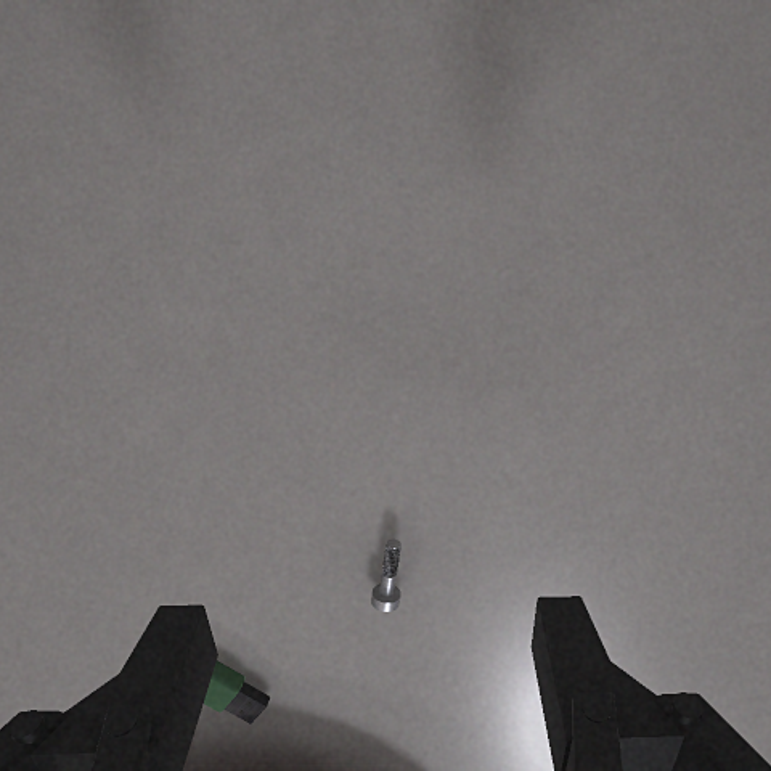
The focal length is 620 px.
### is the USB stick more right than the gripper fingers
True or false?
False

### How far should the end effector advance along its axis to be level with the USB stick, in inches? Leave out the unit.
2.0

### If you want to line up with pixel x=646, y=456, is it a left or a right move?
right

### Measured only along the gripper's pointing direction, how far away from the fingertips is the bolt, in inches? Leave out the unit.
2.2

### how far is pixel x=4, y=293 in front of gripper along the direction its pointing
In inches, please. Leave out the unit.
3.4

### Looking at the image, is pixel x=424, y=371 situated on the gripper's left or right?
right

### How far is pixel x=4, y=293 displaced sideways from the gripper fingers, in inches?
left: 4.3

